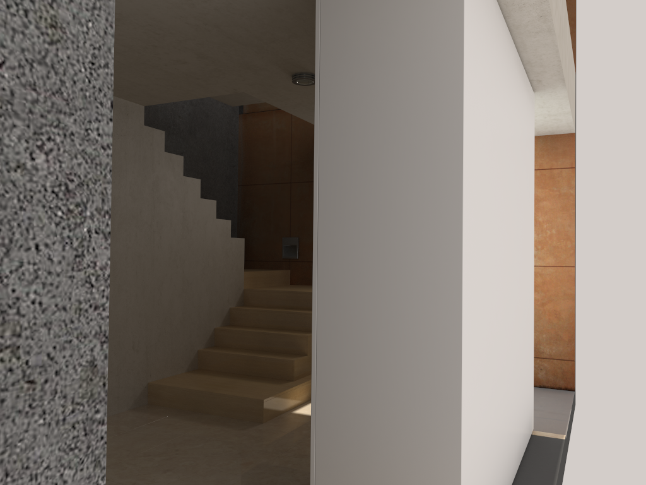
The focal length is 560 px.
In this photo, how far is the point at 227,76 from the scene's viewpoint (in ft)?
12.7

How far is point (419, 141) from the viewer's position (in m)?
2.07

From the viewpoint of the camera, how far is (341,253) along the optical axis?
2.20 meters

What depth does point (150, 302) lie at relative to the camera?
4.75m

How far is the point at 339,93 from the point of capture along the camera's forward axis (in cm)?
222

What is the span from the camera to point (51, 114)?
0.82 feet

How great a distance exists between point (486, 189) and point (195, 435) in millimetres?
2705

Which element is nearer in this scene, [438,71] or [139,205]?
[438,71]

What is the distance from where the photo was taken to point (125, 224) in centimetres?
450

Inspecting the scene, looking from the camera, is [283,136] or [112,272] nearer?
[112,272]

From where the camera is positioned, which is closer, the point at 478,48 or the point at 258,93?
the point at 478,48

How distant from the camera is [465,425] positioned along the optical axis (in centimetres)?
204

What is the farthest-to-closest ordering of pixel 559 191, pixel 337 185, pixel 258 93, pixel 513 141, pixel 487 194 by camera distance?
pixel 559 191 > pixel 258 93 > pixel 513 141 > pixel 487 194 > pixel 337 185

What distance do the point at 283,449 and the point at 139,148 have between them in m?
2.67

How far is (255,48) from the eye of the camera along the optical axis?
3342 millimetres

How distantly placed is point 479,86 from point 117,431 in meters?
3.37

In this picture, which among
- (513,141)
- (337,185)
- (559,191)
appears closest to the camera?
(337,185)

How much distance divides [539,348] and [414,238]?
4.12 meters

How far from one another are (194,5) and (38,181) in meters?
2.81

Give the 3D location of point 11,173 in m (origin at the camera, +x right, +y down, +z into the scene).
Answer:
(-0.13, -0.03, 0.23)

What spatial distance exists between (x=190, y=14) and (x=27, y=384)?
9.71 ft

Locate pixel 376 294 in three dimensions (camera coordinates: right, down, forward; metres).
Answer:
(0.21, 0.20, 2.13)

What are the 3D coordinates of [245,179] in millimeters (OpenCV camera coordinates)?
(-1006, -810, 7221)
